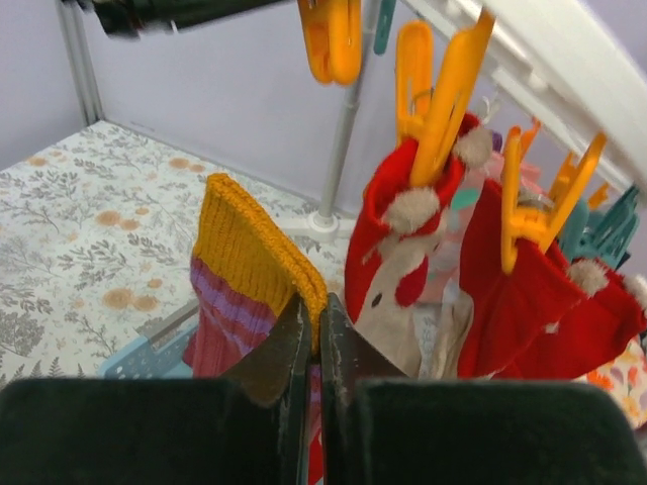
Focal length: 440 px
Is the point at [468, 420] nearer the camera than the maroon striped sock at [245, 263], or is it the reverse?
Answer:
the point at [468, 420]
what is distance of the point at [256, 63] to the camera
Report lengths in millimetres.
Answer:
roughly 755 mm
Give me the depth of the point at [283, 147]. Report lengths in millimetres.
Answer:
roughly 834 mm
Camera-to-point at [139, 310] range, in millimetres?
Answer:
roughly 612 mm
